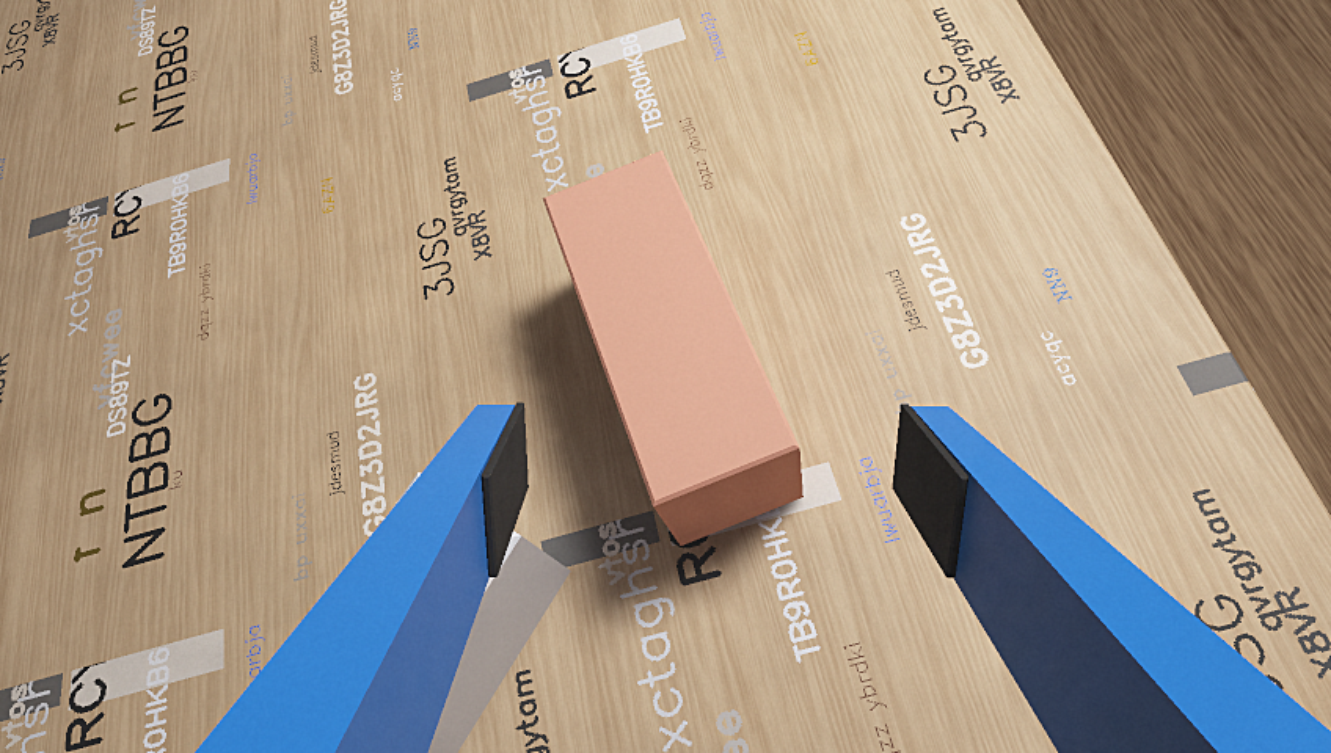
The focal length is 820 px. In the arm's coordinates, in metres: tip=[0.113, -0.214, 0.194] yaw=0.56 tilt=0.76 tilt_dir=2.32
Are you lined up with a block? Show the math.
Block: pixel (675, 352)
Going straight down, the gripper lands at: (758, 575)
Offset right in the image ≈ -0.019 m
Offset up in the image ≈ 0.060 m
Image right, in the arm's axes = (cos(yaw), sin(yaw)) = (cos(0.56), sin(0.56)) = (0.847, 0.531)
Image up, in the arm's axes = (-sin(yaw), cos(yaw)) = (-0.531, 0.847)
Move = offset right × image right + offset up × image up = -0.019 × (0.847, 0.531) + 0.060 × (-0.531, 0.847) = (-0.048, 0.041) m
Goal = tip + move = (0.113, -0.214) + (-0.048, 0.041) = (0.065, -0.173) m
Distance to move = √((-0.048)² + 0.041²) = 0.063 m
Lined up (within 0.02 m)? 0.063 ≥ 0.02, so no
